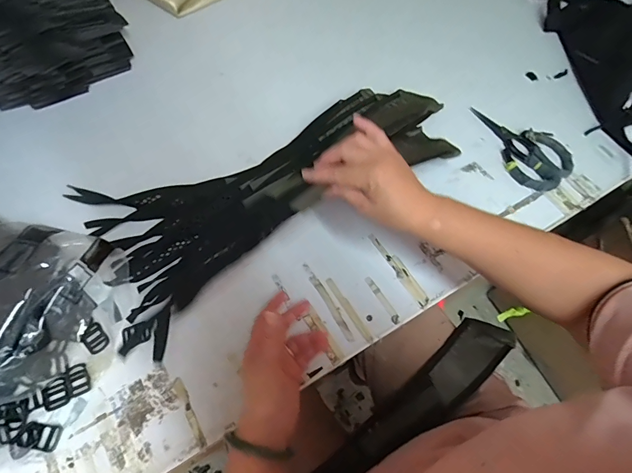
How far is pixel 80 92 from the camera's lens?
2.110 feet

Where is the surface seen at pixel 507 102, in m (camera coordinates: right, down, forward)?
(0.378, -0.266, 0.755)

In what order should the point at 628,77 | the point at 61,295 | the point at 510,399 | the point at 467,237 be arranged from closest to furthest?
1. the point at 467,237
2. the point at 61,295
3. the point at 510,399
4. the point at 628,77

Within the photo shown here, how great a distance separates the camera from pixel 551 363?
1155mm

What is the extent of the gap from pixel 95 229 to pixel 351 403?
0.873 m

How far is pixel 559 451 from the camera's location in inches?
10.17

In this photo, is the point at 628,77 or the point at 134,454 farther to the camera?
the point at 628,77

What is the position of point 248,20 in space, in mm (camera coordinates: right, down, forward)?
(-132, -423, 747)

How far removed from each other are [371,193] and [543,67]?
53.2 cm

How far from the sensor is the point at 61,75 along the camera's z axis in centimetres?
60.9

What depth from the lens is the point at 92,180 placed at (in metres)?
0.571

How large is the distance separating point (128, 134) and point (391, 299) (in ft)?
1.579

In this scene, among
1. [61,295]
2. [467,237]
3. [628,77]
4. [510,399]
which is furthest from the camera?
[628,77]

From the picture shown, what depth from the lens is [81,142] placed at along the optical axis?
60.0 centimetres

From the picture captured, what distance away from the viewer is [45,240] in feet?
1.585

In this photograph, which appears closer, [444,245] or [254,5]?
[444,245]

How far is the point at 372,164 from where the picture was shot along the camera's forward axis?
1.301 feet

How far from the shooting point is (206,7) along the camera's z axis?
727mm

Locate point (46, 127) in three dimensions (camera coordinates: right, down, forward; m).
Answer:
(-0.431, -0.174, 0.609)

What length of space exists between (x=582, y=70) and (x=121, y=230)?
857 mm

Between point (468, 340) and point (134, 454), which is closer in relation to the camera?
point (134, 454)

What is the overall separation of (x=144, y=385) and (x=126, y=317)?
91 millimetres

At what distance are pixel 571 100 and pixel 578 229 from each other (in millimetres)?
331
